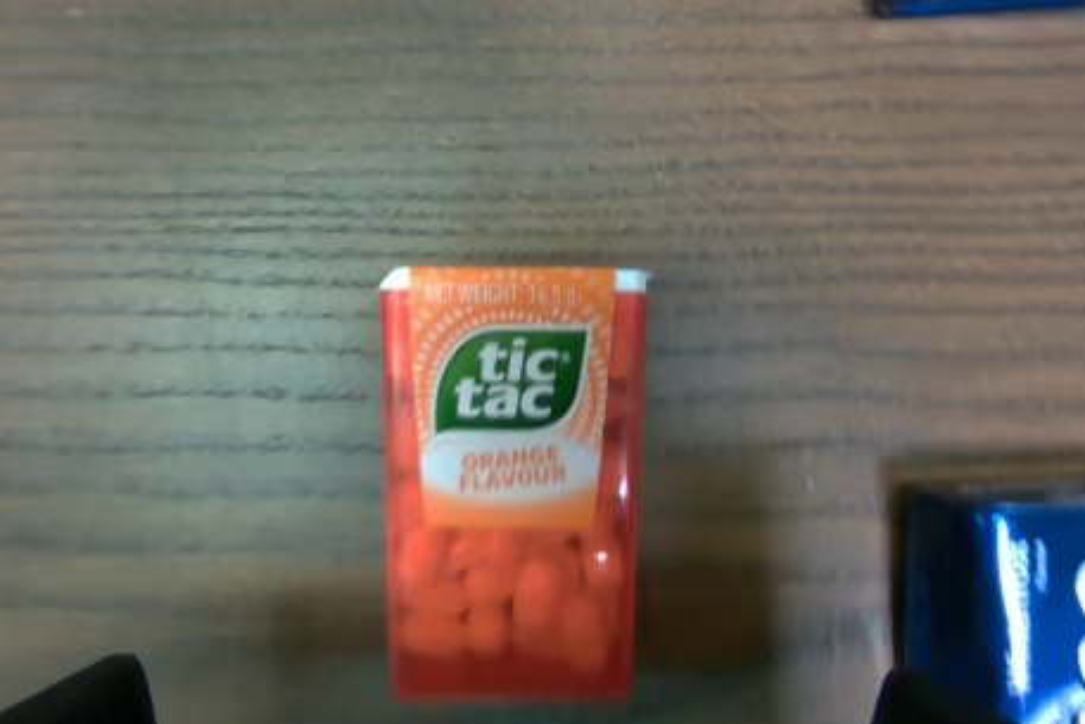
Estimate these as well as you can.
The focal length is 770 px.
Input: How long is the orange box please? Roughly is fine.
Output: Judging from the image, the orange box is about 0.06 m long.
